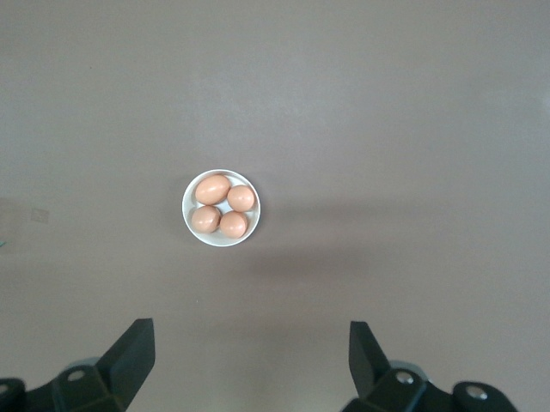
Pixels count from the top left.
### What is the remaining forward travel for the fingers to reach the bowl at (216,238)?
1) 0.358 m 2) 0.594 m
1)

### What is the remaining forward travel for the fingers to reach the egg at (212,189)?
1) 0.233 m 2) 0.353 m
2)

### By how much, and which way, is the bowl off to the side of the gripper?
1) right by 0.080 m 2) left by 0.080 m
2)

### how far left right up down to get on the egg at (212,189)
1) right by 0.084 m, then down by 0.047 m 2) left by 0.084 m, then down by 0.047 m 3) right by 0.084 m, then up by 0.047 m 4) left by 0.084 m, then up by 0.047 m
4)

